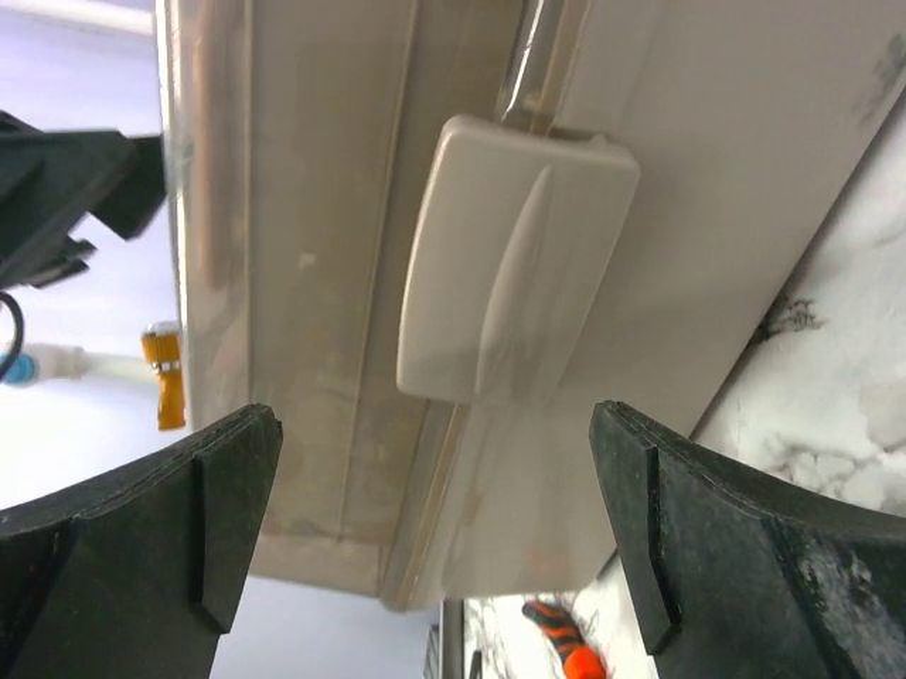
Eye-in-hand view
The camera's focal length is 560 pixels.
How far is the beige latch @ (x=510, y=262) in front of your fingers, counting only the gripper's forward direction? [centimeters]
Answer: 3.7 centimeters
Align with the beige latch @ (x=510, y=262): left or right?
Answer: right
